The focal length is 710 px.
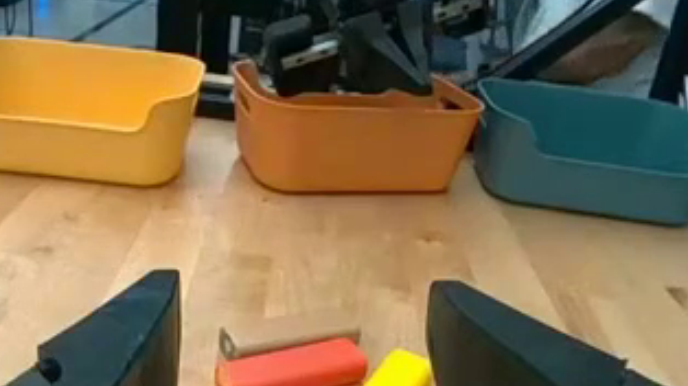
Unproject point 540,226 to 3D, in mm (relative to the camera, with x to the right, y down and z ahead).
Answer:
(159, 28, 609)

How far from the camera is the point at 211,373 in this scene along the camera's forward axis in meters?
0.36

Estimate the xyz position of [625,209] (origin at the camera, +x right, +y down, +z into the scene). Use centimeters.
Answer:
(23.7, 1.4, 63.9)

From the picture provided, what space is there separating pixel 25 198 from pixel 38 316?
6.30 inches

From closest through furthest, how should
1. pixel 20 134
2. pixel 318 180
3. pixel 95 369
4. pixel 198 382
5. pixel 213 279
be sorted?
pixel 95 369 → pixel 198 382 → pixel 213 279 → pixel 20 134 → pixel 318 180

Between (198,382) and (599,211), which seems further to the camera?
(599,211)

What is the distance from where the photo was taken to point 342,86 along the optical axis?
1.918 feet

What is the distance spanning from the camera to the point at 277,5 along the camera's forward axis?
1247mm

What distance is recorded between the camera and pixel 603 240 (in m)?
0.60

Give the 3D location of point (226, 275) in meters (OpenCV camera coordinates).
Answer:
(-0.077, 0.053, 0.455)

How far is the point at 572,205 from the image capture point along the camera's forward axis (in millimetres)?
638

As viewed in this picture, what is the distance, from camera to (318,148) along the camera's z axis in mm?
572

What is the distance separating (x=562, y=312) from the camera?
18.97 inches

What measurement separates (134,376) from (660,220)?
0.64 metres

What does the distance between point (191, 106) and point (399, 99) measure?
0.20 meters

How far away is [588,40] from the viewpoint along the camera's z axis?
0.78m

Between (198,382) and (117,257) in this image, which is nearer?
(198,382)

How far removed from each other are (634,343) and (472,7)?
28.6 cm

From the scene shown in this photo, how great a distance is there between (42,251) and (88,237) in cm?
3.4

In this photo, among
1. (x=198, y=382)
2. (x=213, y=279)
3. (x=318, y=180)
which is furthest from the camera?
(x=318, y=180)

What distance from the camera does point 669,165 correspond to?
718 millimetres

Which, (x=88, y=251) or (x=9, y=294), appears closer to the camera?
(x=9, y=294)

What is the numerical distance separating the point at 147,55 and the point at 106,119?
7.3cm
